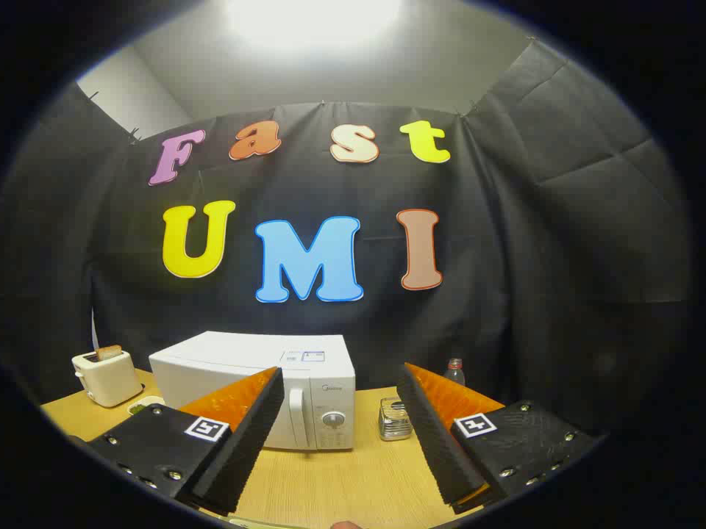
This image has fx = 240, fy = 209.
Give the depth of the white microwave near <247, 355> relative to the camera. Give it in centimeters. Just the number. 40.7
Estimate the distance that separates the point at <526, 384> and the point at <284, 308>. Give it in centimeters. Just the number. 84.1
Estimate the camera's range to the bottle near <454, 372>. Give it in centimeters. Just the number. 40.5
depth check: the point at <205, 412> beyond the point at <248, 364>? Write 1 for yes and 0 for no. 0
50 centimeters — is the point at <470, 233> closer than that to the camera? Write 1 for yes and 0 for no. 0
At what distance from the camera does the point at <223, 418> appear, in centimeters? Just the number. 7.3
